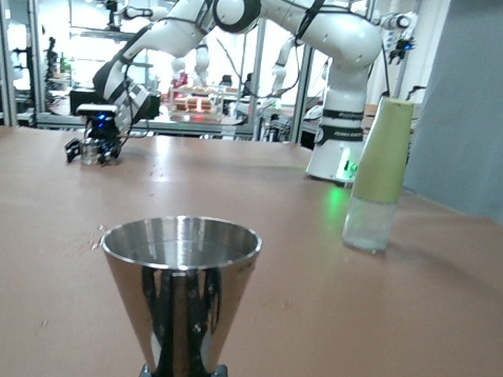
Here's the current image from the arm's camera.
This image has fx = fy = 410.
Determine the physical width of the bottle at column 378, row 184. 0.066 m.
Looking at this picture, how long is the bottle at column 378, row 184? 0.228 m.
